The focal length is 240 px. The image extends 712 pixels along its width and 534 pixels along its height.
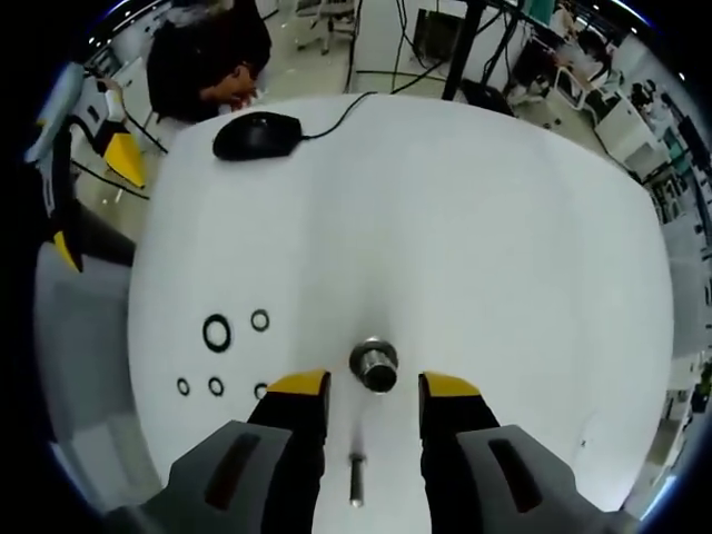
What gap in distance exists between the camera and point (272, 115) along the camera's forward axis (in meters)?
0.196

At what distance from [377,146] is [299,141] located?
82mm

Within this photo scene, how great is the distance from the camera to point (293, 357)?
6.88 inches

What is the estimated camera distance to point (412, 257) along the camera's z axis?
0.194 m

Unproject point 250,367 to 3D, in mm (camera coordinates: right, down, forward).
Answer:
(-96, 81, 171)

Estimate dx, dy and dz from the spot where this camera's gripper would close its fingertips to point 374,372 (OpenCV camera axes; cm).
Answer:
(0.1, -1.2, -1.4)

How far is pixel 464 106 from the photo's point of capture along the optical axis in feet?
0.780

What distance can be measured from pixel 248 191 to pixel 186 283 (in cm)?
11.1

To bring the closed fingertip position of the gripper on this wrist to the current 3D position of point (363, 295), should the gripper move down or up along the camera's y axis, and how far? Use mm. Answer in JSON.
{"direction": "up", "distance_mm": 43}

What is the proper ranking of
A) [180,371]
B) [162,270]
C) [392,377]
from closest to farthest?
[392,377] < [180,371] < [162,270]

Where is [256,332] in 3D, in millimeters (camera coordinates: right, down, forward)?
(-90, 50, 178)

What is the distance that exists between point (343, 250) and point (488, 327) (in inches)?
5.63

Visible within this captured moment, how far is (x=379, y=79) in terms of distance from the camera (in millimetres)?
1209

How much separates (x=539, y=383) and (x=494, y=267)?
0.131m

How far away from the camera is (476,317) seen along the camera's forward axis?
0.605 feet

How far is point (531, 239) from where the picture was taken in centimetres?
20.2

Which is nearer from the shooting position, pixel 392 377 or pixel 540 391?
pixel 392 377

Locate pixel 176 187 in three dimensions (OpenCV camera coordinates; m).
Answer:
(-0.233, -0.105, 0.210)

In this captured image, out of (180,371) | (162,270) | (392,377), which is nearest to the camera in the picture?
(392,377)

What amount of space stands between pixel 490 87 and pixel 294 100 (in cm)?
171.1

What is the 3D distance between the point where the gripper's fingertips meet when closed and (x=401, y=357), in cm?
5.7

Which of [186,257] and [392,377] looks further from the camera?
[186,257]

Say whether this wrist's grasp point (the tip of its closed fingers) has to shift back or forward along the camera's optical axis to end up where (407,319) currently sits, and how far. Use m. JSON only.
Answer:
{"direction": "forward", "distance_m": 0.058}

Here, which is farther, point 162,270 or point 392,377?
point 162,270

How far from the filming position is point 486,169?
0.217 m

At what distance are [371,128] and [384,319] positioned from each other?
199 millimetres

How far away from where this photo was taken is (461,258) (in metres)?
0.195
